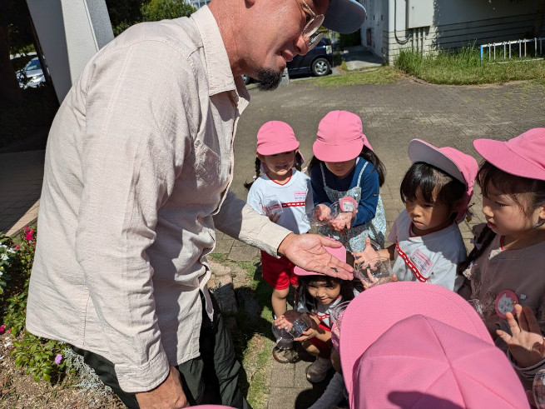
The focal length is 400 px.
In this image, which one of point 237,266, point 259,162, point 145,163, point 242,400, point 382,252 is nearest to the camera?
point 145,163

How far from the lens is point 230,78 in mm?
1385

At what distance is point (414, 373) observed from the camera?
3.04 feet

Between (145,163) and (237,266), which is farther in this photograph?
(237,266)

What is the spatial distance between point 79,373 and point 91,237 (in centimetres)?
196

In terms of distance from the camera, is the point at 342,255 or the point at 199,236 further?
the point at 342,255

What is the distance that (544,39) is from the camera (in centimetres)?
1208

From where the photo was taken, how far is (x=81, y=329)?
4.93 ft

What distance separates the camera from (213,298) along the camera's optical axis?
7.22ft

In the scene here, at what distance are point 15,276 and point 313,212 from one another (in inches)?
97.1

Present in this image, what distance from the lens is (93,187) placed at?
1052 mm

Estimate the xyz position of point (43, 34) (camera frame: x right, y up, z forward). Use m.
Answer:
(-1.73, 1.28, 3.02)

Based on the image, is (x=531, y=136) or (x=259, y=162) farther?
(x=259, y=162)

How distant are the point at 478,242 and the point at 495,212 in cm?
40

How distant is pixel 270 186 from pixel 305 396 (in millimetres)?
1471

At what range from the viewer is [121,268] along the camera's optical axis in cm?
109

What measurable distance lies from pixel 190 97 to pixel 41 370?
2131 millimetres

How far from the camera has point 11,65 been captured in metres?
12.9

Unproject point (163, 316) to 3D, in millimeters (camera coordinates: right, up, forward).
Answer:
(-414, -424, 1522)

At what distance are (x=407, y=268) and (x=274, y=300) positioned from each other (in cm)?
112

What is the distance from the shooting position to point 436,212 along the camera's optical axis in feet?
7.02

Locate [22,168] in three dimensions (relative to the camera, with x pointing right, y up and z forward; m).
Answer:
(-5.06, 0.72, 8.12)

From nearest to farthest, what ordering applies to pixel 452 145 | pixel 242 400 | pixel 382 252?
pixel 242 400 → pixel 382 252 → pixel 452 145
